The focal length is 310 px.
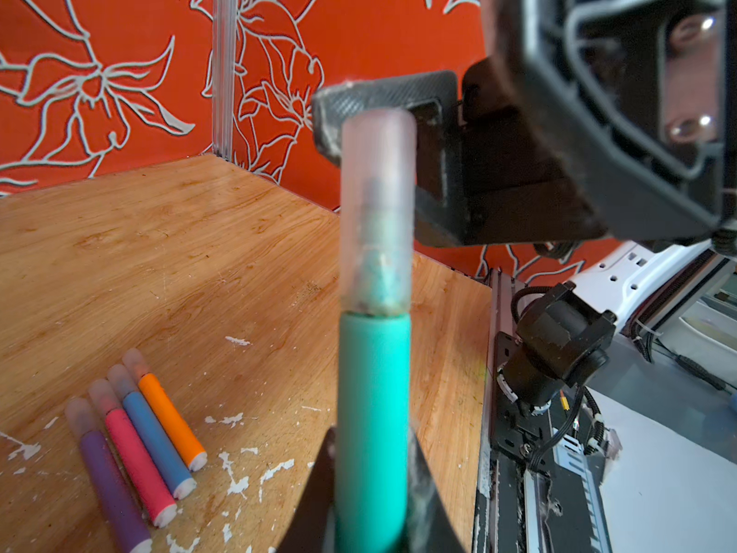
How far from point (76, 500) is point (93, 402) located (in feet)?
0.234

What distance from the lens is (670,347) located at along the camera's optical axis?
621 mm

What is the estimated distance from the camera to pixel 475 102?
125 millimetres

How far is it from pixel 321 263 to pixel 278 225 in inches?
4.93

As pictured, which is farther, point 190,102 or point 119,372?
point 190,102

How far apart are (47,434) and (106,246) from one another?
24.8 centimetres

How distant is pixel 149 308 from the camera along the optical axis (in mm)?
361

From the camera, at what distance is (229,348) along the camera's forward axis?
35.1 cm

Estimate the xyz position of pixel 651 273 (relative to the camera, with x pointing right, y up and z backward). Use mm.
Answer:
(292, 4, -326)

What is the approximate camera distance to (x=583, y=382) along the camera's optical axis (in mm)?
335

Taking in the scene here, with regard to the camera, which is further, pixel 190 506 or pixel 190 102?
pixel 190 102

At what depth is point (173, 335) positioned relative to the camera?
0.343 metres

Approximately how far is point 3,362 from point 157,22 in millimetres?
573

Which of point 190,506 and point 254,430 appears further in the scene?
point 254,430

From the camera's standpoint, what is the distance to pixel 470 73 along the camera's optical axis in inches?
4.87

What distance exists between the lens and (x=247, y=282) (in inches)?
17.27

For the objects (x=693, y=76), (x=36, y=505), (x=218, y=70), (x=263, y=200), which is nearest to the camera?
(x=693, y=76)

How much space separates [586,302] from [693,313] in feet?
1.777

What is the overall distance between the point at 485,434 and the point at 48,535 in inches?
15.01

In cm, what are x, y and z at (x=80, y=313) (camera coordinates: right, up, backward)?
(-31.1, -3.6, -33.1)

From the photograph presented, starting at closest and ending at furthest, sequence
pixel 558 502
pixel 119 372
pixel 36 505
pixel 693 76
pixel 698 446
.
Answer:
pixel 693 76, pixel 36 505, pixel 119 372, pixel 558 502, pixel 698 446

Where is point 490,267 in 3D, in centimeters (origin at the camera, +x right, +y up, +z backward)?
(27.0, 2.0, -69.3)

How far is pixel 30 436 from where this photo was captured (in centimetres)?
24.3
